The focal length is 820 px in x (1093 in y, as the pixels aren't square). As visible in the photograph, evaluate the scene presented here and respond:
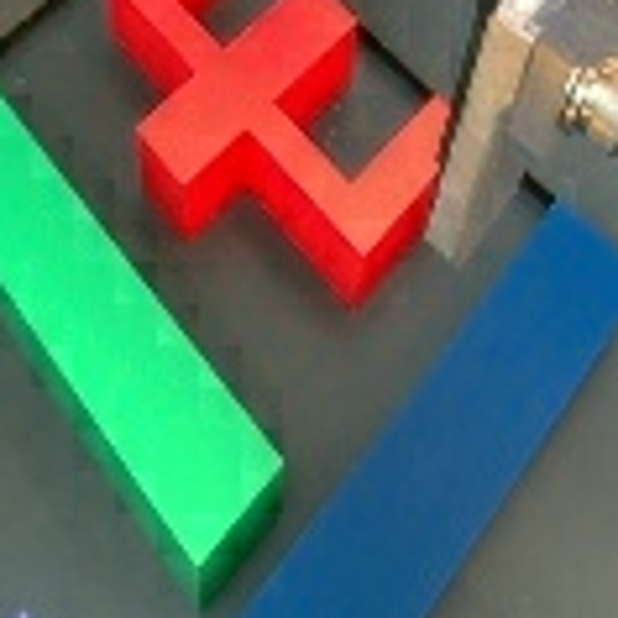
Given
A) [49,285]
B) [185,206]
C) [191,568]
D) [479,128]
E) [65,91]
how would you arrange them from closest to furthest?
[479,128] < [191,568] < [49,285] < [185,206] < [65,91]

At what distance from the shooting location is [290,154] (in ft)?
1.04

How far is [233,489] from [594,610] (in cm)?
12.8

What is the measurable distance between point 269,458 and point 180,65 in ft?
0.47

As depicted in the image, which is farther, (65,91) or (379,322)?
(65,91)

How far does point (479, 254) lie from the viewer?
1.130 ft

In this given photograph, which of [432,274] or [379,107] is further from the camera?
[379,107]

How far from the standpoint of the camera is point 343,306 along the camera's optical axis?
33.0 centimetres

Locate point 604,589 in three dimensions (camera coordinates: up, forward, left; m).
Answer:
(-0.070, 0.296, -0.099)

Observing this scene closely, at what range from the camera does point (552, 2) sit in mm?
113

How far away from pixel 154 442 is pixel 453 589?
10.9 centimetres

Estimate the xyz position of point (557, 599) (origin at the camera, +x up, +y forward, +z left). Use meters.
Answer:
(-0.072, 0.293, -0.082)

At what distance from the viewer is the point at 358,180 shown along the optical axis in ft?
1.04

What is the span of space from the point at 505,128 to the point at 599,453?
0.21m

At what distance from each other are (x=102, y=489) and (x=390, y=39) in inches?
7.74

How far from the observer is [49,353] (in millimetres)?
271

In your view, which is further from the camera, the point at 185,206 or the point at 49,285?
the point at 185,206

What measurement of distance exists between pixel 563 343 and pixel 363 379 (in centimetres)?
7.2

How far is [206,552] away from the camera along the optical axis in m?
0.25

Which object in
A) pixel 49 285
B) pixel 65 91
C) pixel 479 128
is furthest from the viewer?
pixel 65 91

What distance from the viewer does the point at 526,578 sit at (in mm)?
295

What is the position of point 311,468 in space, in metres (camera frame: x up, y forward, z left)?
(-0.042, 0.303, 0.000)

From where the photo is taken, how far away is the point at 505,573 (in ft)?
0.97
